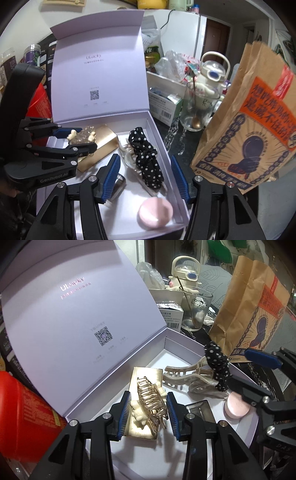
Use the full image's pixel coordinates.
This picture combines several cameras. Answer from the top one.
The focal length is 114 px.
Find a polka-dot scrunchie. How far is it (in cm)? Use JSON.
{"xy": [148, 162], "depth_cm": 14.0}
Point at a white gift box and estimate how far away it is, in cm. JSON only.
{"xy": [159, 141], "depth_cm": 19.1}
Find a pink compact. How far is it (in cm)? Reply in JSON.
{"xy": [155, 212], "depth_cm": 12.9}
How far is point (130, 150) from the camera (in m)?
0.174
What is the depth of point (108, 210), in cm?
14.2
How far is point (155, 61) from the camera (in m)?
0.397
